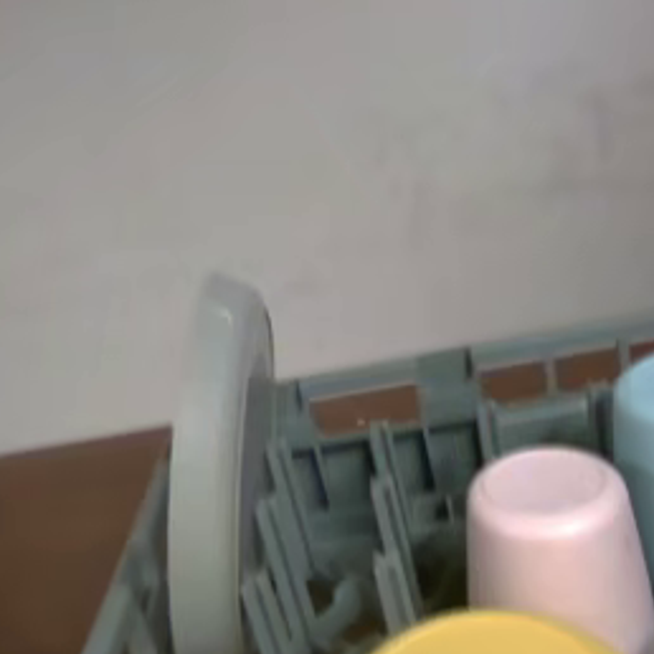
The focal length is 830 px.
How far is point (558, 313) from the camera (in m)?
0.626
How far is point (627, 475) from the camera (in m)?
0.340
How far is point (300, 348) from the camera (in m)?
0.660
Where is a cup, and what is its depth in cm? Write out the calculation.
Position in the image: (556, 558)
Edge pixels: (470, 594), (641, 557)
Size in pixels = √((641 − 470)² + (594 − 557)²) = 175 px
Physical size ≈ 6.3 cm
Distance from the camera = focal length × physical size / size in pixels = 830 × 6.3 / 175 = 29.9 cm
